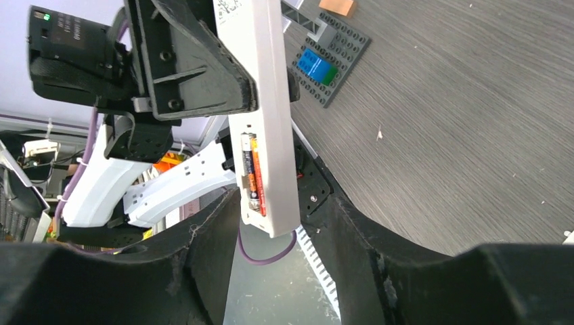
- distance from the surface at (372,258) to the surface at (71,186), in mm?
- Roughly 435 mm in a straight line.
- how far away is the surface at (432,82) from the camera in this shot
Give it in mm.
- Somewhere near 374 mm.
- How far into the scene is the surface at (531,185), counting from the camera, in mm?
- Approximately 294 mm.
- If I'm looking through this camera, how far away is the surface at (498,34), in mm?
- Depth: 326 mm.
